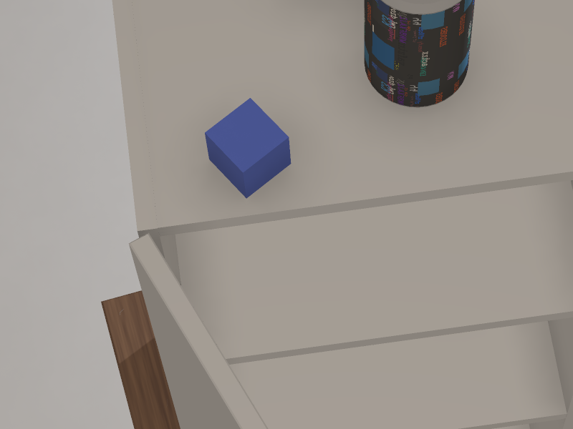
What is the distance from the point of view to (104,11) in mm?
2793

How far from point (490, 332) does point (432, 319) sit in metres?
0.261

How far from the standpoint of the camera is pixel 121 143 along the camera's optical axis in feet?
8.852

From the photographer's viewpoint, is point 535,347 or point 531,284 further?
point 535,347

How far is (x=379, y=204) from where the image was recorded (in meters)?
1.173

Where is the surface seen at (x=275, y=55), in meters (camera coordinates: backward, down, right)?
(-1.210, -0.102, -0.007)

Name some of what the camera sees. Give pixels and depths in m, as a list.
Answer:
- block (248, 147): 1.142 m

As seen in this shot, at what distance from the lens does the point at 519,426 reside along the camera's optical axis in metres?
1.851

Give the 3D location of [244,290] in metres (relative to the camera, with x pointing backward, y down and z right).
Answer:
(-1.402, 0.057, -0.031)

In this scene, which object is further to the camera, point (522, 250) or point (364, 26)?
point (522, 250)

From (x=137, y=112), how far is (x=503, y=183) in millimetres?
235

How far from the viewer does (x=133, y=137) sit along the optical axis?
118.8 cm

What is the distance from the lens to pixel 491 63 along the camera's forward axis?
1.202 meters

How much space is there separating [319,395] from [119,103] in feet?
3.881

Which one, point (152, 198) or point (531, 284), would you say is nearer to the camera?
point (152, 198)

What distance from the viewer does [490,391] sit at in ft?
5.296

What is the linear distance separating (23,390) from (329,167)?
144.7cm

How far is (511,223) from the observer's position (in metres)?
1.417
